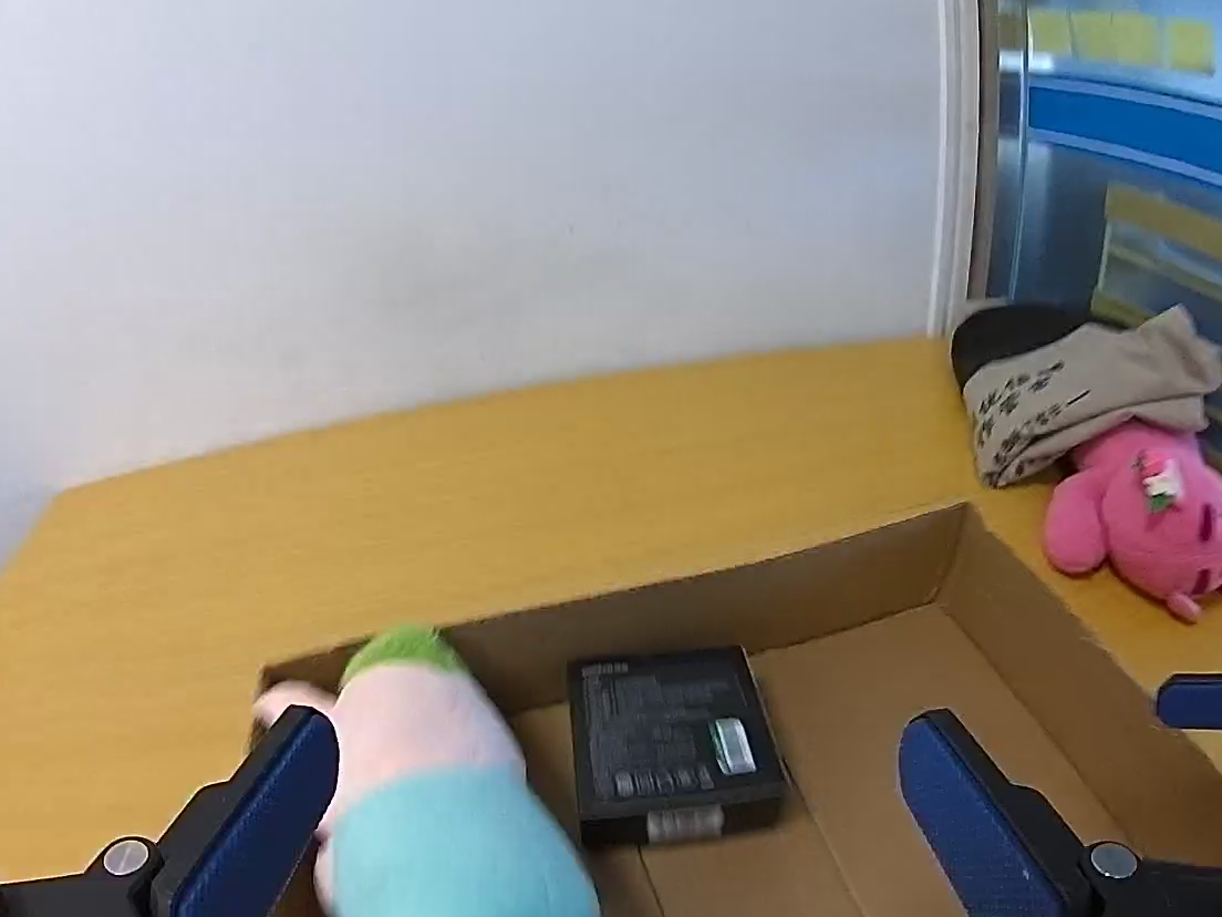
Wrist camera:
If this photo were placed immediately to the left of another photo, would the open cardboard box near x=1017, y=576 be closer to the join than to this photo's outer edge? yes
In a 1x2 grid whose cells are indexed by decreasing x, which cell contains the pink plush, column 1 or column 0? column 0
